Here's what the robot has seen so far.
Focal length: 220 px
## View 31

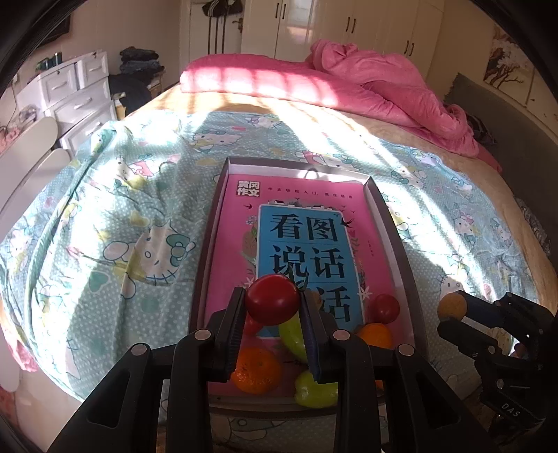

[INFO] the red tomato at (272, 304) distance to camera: 10 centimeters
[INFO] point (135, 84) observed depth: 96 centimeters
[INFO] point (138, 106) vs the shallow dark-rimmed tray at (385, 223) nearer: the shallow dark-rimmed tray at (385, 223)
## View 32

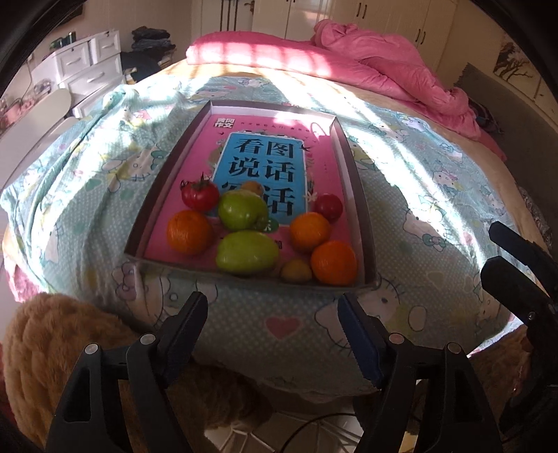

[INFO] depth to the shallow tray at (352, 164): 25 centimeters
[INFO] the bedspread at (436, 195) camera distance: 30 centimeters
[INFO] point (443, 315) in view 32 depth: 18 centimeters
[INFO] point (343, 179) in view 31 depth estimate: 31 centimeters
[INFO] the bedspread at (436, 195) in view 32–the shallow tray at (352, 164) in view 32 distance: 20 centimeters
